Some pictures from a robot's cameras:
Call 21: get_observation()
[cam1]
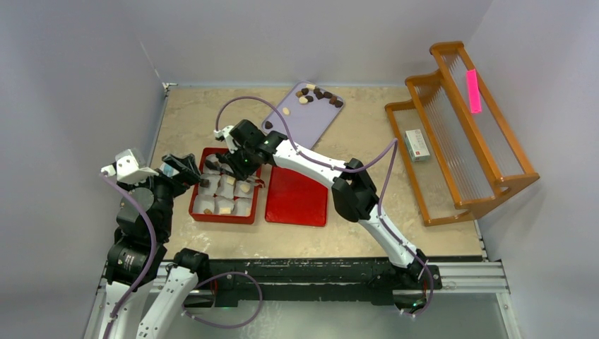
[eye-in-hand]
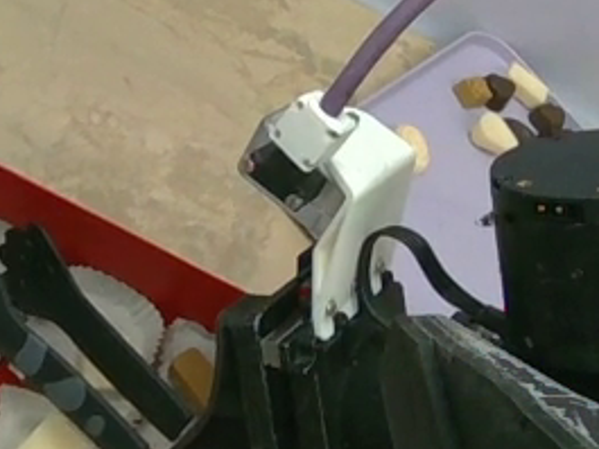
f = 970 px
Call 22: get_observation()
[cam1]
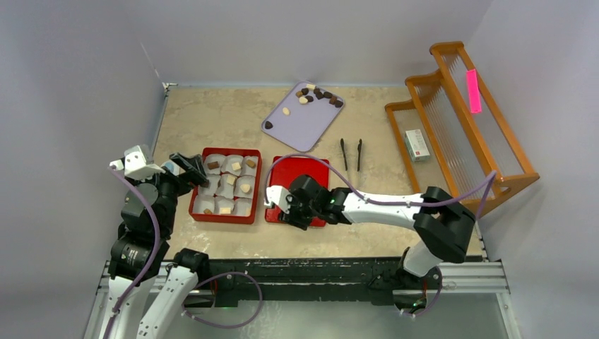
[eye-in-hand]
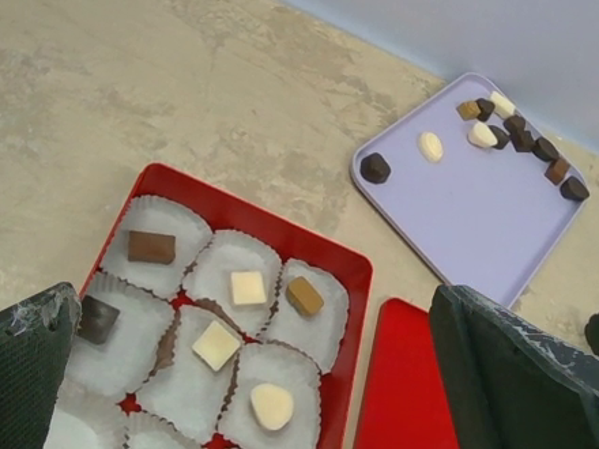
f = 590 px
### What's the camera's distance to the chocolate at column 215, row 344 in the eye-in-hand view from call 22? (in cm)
43 cm

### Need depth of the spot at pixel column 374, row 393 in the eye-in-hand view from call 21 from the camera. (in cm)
33 cm

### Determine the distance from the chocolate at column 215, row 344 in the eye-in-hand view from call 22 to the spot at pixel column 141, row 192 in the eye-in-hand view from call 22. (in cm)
14 cm

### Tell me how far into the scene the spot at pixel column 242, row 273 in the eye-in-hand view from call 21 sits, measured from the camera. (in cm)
57 cm

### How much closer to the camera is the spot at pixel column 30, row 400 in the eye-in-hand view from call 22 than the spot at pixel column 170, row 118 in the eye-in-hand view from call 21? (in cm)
48 cm

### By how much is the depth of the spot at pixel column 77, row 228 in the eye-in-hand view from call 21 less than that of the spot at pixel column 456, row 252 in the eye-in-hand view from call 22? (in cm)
13 cm

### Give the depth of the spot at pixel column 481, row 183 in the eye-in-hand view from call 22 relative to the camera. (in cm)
67 cm

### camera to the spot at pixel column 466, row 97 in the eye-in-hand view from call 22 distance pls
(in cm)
74 cm

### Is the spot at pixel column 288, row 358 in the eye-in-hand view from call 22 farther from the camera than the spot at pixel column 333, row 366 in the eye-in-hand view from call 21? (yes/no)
yes

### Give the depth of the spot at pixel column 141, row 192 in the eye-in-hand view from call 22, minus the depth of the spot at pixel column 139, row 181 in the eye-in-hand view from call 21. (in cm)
-9 cm

